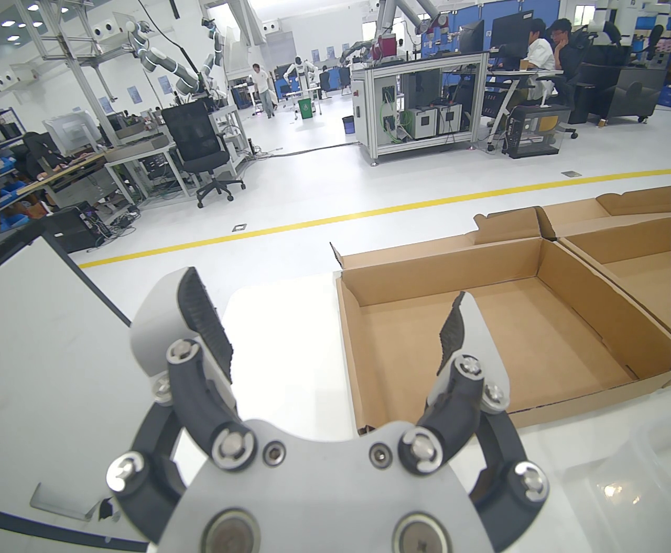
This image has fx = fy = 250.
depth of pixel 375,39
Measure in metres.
2.59m
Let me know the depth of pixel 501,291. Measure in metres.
0.38m
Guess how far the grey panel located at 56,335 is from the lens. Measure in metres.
0.38m
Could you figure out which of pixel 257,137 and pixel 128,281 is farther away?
pixel 257,137
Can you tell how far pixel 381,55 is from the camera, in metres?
2.53m
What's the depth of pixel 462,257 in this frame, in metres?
0.38m
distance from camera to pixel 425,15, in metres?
2.75m
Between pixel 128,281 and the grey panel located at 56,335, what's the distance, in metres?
1.95m
